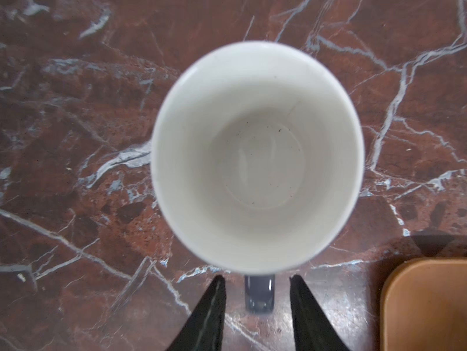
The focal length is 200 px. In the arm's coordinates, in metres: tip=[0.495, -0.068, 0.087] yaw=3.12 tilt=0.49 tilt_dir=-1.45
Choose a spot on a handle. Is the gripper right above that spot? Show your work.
Handle: pixel (263, 296)
Going straight down, the gripper lands at: (256, 288)
Error right in the picture ≈ 0.004 m
Error up in the picture ≈ -0.006 m
Picture right, in the arm's axes = (cos(yaw), sin(yaw)) = (cos(3.12), sin(3.12)) = (-1.000, 0.022)
Picture up, in the arm's axes = (-sin(yaw), cos(yaw)) = (-0.022, -1.000)
Move = error right · picture right + error up · picture up = 0.004 · (-1.000, 0.022) + (-0.006) · (-0.022, -1.000) = (-0.004, 0.006) m
Goal = tip + move = (0.495, -0.068) + (-0.004, 0.006) = (0.491, -0.062) m
Distance to move = √((-0.004)² + 0.006²) = 0.007 m
Lined up (within 0.02 m)? 0.007 < 0.02, so yes
